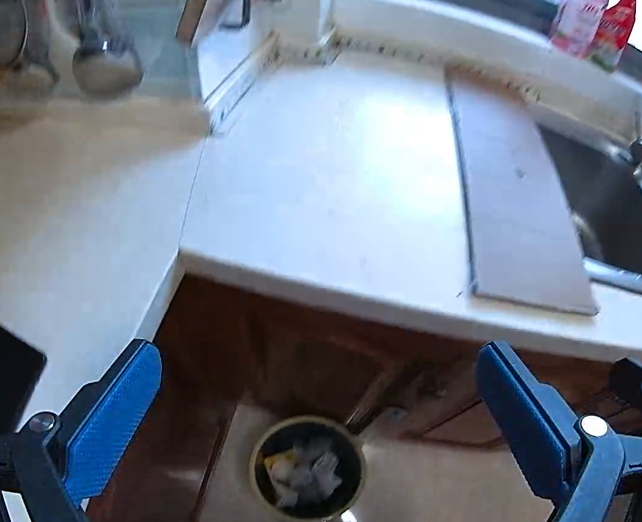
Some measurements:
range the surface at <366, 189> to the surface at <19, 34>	50.6 cm
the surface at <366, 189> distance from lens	42.5 cm
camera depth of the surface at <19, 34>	30.3 cm
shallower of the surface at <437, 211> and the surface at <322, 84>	the surface at <437, 211>
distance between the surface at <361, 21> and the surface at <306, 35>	13.3 cm
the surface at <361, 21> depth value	63.0 cm
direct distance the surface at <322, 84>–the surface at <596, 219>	65.5 cm
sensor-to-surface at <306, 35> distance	58.6 cm
